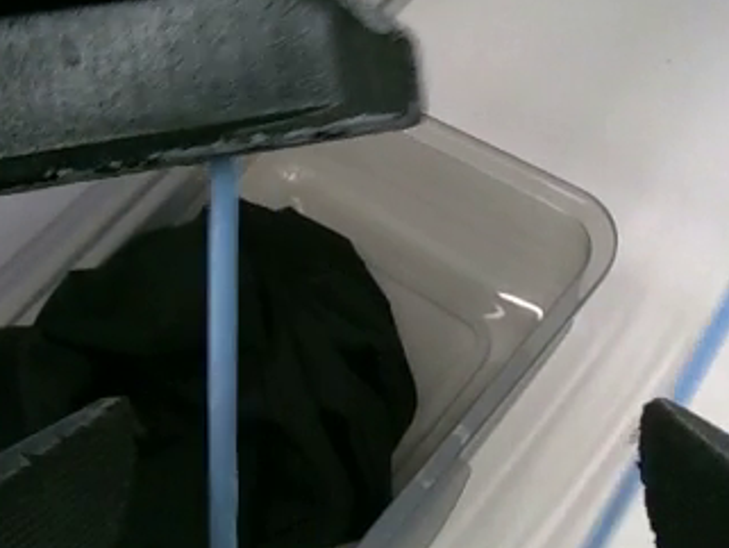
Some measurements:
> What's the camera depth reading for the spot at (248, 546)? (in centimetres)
Around 46.6 cm.
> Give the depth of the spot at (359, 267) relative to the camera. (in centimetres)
I'd say 57.1 cm.
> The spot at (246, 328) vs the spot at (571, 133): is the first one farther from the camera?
nope
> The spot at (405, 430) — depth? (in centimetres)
The camera is 49.8 cm from the spot at (405, 430).
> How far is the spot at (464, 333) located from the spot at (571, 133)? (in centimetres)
Roughly 17.9 cm in a straight line.
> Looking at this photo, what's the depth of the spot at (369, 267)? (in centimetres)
60.4 cm.
